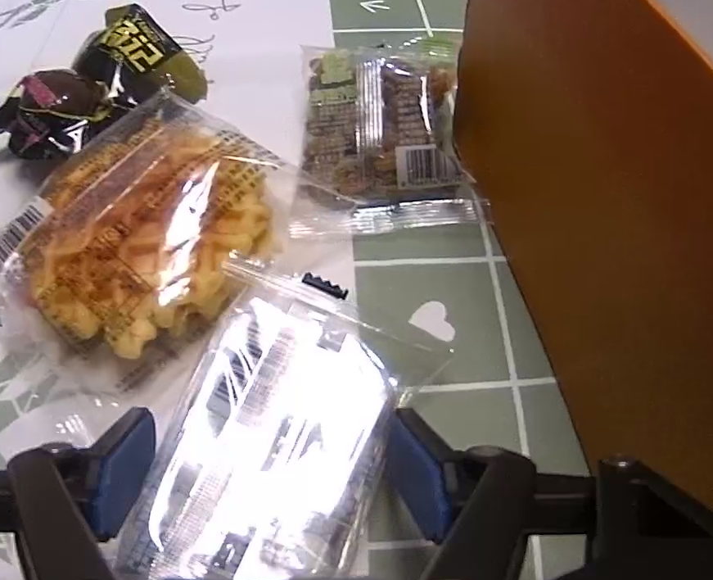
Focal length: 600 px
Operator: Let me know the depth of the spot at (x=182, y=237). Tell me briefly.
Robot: About 186 mm.
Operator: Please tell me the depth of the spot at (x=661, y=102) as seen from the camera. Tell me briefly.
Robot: I'd say 115 mm.
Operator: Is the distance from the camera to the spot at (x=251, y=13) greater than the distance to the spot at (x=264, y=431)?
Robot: yes
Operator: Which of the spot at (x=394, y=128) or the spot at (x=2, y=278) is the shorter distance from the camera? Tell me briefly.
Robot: The spot at (x=2, y=278) is in front.
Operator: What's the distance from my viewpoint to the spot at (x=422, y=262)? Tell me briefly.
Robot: The camera is 215 mm from the spot at (x=422, y=262).
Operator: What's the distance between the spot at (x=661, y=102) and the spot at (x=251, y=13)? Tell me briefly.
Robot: 244 mm or so.
